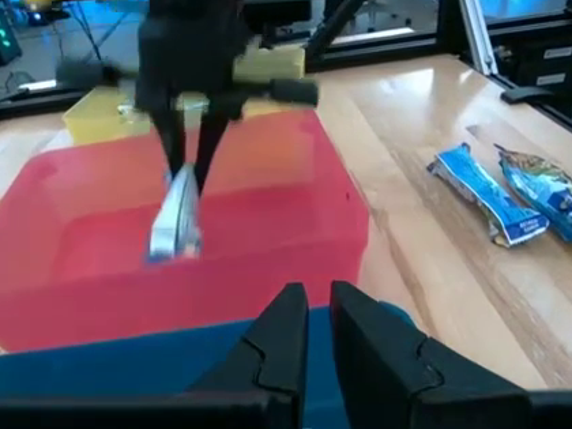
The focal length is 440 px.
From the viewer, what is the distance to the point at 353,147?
1.562ft

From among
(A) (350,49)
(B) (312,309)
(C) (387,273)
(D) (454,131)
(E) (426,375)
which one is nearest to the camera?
(E) (426,375)

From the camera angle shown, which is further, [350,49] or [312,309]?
[350,49]

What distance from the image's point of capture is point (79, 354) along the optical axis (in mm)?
201

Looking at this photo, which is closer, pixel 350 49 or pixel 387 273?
pixel 387 273

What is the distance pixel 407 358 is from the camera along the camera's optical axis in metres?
0.068

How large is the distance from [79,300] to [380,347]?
224 millimetres

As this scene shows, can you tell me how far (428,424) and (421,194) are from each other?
357mm

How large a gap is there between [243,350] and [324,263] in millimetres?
197

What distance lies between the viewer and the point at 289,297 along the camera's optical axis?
95 millimetres

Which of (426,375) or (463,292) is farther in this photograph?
(463,292)

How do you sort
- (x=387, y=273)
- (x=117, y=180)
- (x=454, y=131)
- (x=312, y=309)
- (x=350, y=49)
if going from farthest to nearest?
(x=350, y=49) → (x=454, y=131) → (x=117, y=180) → (x=387, y=273) → (x=312, y=309)

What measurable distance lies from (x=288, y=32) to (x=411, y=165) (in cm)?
60.6

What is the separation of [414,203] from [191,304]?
0.215 metres

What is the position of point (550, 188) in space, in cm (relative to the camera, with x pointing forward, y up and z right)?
(33.9, 2.0, 20.1)

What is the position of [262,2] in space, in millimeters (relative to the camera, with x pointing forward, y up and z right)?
(907, 437, -49)

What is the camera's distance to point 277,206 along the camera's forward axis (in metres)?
0.394

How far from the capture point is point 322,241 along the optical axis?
0.825 ft

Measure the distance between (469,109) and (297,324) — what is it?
0.513 metres

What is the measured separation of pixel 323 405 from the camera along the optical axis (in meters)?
0.240

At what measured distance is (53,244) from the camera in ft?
1.210

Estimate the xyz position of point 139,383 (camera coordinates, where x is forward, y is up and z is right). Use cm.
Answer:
(21.6, -8.4, -7.3)

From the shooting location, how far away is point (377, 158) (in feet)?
1.490
